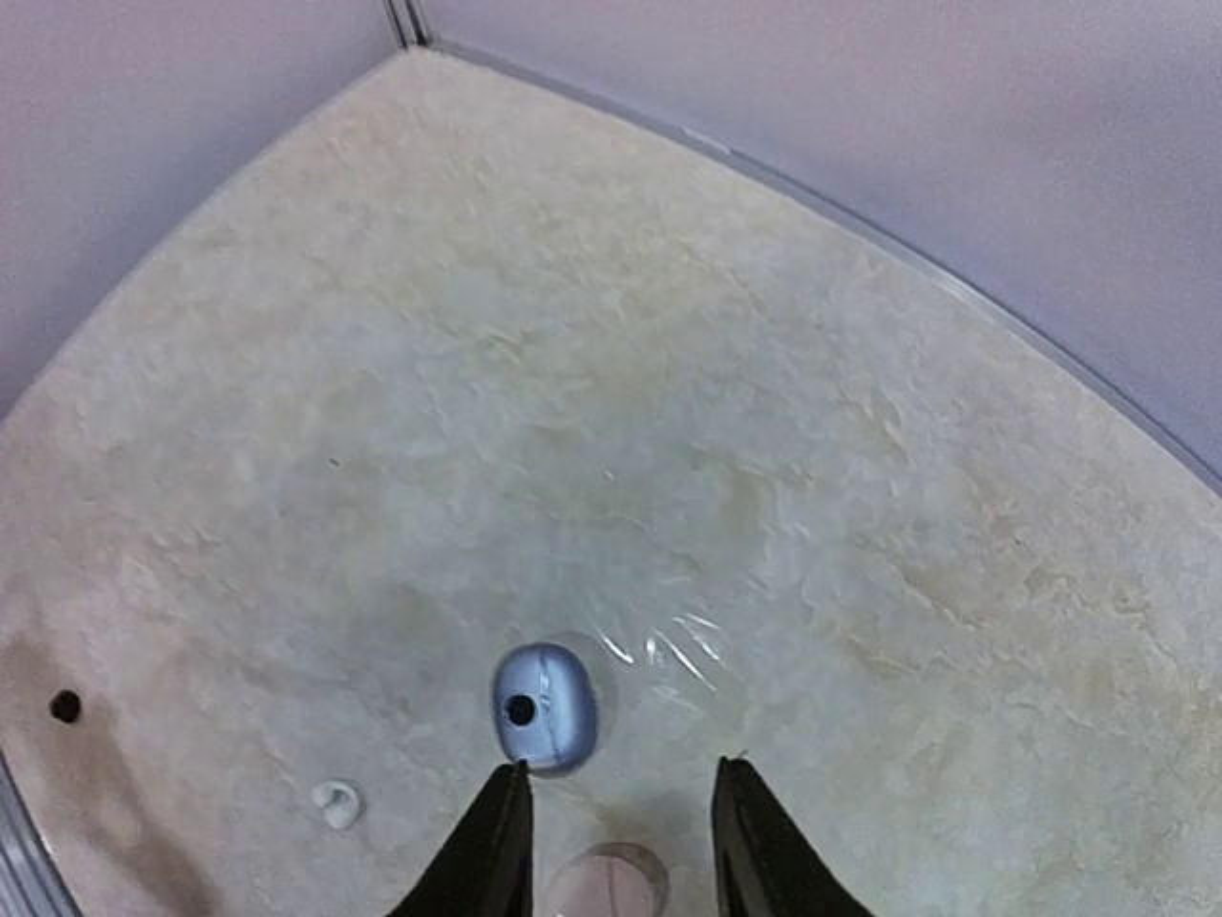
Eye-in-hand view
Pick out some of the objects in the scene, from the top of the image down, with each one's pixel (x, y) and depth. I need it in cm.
- clear plastic object: [682, 656]; 30.8 cm
- small black object: [520, 709]; 27.8 cm
- blue plastic object: [545, 717]; 27.5 cm
- small white object: [338, 803]; 28.7 cm

